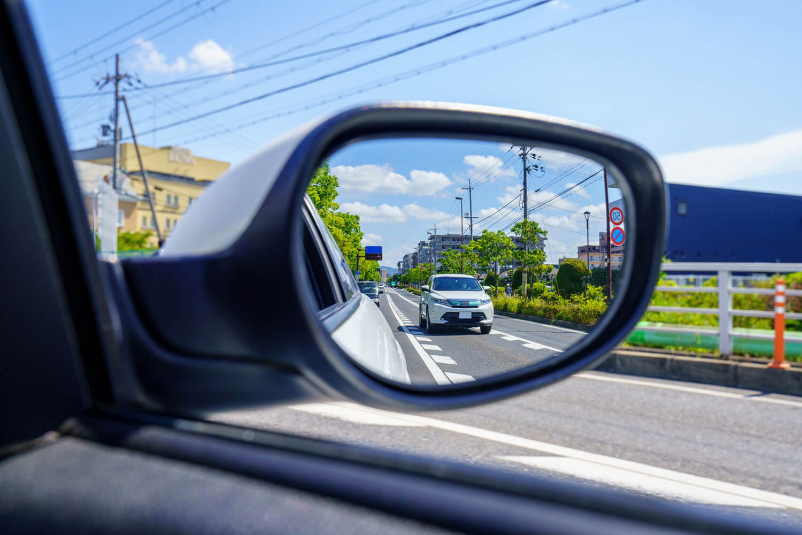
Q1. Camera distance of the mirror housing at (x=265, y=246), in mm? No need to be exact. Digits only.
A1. 291

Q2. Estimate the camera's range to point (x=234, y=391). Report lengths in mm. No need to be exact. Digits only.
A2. 316

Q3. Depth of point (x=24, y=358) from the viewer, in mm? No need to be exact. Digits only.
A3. 329

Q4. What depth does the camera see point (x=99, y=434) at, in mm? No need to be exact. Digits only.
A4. 351

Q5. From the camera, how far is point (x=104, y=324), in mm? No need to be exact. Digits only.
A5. 319

